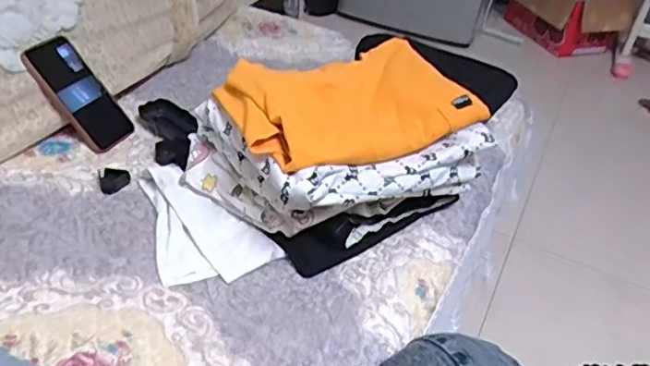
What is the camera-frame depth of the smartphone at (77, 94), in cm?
77.2
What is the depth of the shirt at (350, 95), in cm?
67.0
